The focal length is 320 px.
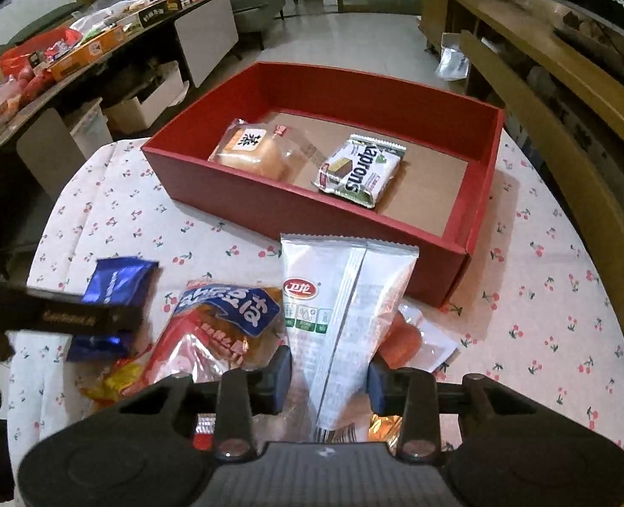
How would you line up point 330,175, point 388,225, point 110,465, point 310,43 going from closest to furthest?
point 110,465, point 388,225, point 330,175, point 310,43

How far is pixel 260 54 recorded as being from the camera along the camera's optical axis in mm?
1383

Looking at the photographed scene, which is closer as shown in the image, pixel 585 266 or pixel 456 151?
pixel 585 266

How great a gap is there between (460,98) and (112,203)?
1.324 ft

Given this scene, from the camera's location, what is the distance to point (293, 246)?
14.3 centimetres

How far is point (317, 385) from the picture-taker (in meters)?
0.12

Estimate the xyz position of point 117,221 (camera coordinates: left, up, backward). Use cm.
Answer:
(22.1, 4.1, -30.8)

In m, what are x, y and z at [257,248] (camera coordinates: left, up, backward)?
(0.046, 0.004, -0.264)

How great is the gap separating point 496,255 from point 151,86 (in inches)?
38.21

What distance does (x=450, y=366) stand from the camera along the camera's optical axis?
0.19m

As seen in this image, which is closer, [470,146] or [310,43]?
[470,146]

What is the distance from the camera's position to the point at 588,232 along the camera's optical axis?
240 mm

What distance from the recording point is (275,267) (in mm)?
251

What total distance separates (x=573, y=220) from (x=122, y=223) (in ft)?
1.68

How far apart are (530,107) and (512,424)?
47.1cm

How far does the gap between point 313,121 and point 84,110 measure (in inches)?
24.06

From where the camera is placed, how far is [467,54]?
1.826 ft

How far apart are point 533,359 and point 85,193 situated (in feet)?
1.70

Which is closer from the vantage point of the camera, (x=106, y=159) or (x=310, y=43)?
(x=106, y=159)

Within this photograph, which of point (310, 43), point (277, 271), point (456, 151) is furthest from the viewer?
point (310, 43)

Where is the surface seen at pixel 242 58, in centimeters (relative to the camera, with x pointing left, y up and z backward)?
(36.4, 101.4, -138.5)

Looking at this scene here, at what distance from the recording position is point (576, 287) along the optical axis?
0.21 m

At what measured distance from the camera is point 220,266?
0.26 m
